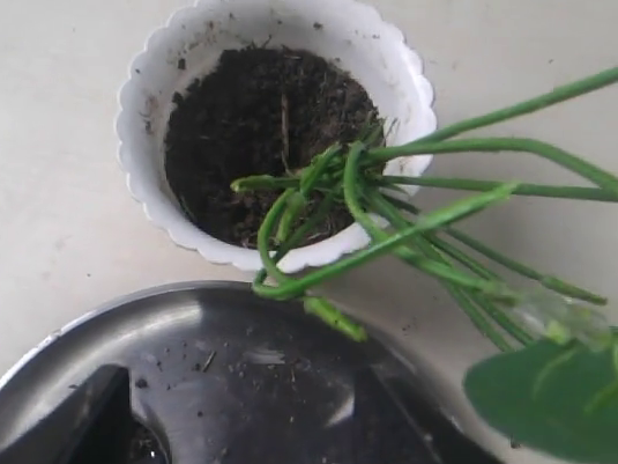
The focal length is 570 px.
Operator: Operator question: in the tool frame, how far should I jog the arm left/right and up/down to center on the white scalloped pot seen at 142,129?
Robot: left 3.8 centimeters, up 4.1 centimeters
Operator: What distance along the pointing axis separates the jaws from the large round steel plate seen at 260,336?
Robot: 13.4 centimeters
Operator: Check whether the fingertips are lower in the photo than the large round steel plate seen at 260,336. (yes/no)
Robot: yes
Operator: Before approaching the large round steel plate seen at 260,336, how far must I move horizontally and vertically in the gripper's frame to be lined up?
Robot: right 0.9 centimeters, down 5.7 centimeters
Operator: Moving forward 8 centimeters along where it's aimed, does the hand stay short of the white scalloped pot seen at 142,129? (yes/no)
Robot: yes
